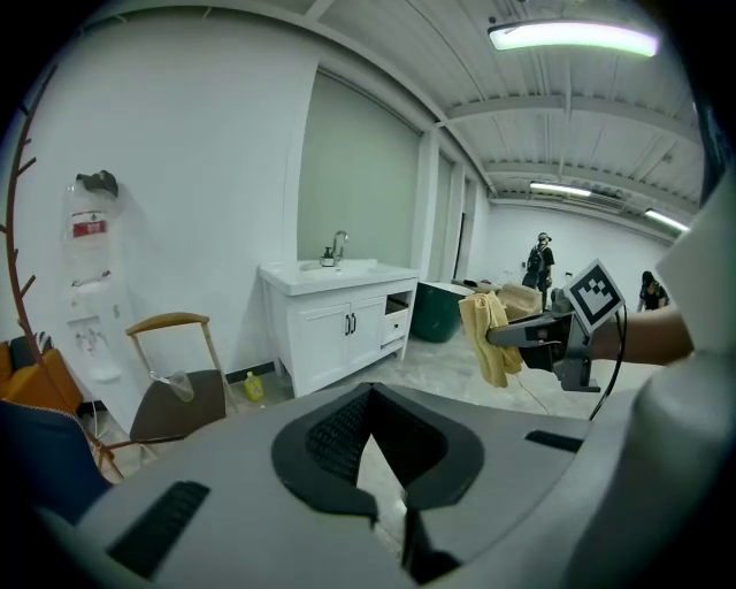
**Question:** Find the distance between the yellow cloth at 480,327 and the camera. Round it.
**Answer:** 9 inches

**Question:** Not the pixel distance, the real one: how far is the yellow cloth at 480,327 from the white sink cabinet at 338,329? Round it.
**Answer:** 30 inches

**Question:** Report the depth value at the surface at 464,213. Round it.
**Answer:** 130 inches

**Question:** The surface at 474,380 and the white sink cabinet at 338,329: which is further from the camera?
**Answer:** the surface at 474,380

**Question:** I'd like the distance from the camera to the surface at 472,298. Round it.
**Answer:** 10 inches

**Question:** For the surface at 370,448 and the surface at 458,191, whose distance to the camera is larger?
**Answer:** the surface at 458,191

**Question:** Which of the surface at 483,321 and the surface at 490,234 is at the front, depth-wise?
**Answer:** the surface at 483,321

